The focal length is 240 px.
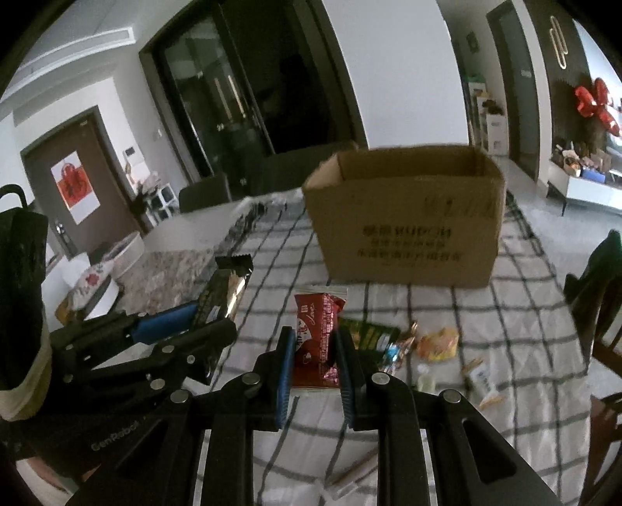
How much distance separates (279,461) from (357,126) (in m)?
1.416

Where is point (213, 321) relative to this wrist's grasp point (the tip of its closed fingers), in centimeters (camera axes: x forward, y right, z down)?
(0.1, -6.1, -0.5)

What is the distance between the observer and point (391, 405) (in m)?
0.061

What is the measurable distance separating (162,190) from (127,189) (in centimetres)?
42.2

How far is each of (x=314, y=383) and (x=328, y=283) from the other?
0.824ft

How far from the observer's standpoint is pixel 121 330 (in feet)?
0.368

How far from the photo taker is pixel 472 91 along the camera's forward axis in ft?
7.171

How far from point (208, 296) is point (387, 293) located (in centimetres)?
23.1

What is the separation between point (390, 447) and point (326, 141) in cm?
167.2

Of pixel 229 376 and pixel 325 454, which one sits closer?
pixel 325 454

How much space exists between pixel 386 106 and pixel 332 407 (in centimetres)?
134.2

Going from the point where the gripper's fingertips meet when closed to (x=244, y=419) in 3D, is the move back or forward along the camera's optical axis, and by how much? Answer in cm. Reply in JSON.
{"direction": "back", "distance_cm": 7.4}

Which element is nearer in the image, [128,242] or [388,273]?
[388,273]

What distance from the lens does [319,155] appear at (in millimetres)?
698

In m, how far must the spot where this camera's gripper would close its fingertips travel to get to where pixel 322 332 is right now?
0.017

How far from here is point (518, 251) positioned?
275 millimetres

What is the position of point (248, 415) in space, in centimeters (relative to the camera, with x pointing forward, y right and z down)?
(5.8, -1.9, 4.3)

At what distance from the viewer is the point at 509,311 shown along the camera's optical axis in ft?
0.714

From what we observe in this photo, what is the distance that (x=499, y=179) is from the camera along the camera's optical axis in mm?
167

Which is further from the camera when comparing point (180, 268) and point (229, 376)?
point (180, 268)

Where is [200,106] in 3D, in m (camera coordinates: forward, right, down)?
(1.410, -0.901, -1.273)

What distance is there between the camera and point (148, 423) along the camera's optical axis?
4.7cm

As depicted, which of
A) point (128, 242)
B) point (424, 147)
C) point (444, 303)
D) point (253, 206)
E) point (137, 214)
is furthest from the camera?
point (137, 214)

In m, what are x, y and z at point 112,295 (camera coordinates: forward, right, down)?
(0.524, -0.601, 0.082)

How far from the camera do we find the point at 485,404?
0.513ft

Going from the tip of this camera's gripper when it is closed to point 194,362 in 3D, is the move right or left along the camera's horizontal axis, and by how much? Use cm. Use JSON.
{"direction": "left", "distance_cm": 6.4}

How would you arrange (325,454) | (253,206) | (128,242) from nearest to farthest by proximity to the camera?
(325,454) → (253,206) → (128,242)
